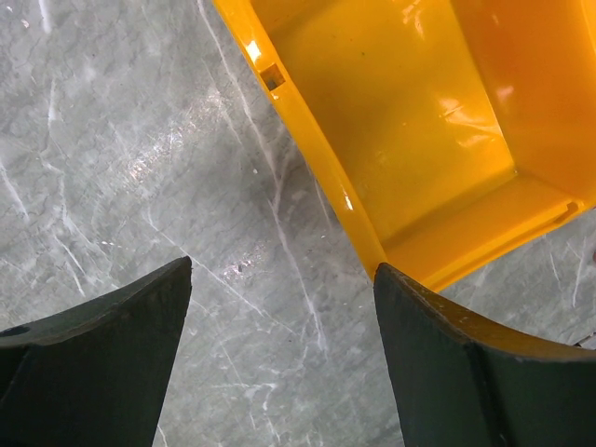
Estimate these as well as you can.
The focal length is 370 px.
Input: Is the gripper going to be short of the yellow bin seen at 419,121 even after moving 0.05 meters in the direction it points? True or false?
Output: true
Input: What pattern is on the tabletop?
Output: The tabletop has a marble-like pattern with pale veins.
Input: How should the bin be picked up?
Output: Grip one wall of the bin by its rim, with one finger inside and one outside, and lift it slowly to keep it level.
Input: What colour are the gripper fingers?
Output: The gripper fingers are black.
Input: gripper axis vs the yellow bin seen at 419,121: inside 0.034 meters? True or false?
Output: false
